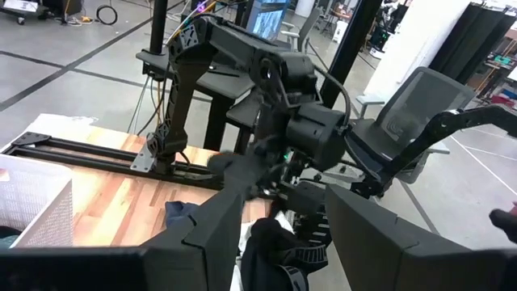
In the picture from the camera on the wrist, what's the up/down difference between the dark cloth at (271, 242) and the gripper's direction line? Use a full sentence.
Aligning the fingers with the dark cloth at (271, 242), as seen in the wrist camera, takes a vertical move of 10.4 in down.
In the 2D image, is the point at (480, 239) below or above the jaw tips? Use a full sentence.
In the 2D image, the point at (480, 239) is below the jaw tips.
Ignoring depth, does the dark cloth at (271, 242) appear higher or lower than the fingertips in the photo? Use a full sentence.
The dark cloth at (271, 242) is lower in the photo.
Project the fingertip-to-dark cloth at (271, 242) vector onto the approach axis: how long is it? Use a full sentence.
Along the gripper's pointing direction, the dark cloth at (271, 242) lies ahead of the fingertips by 11.2 in.
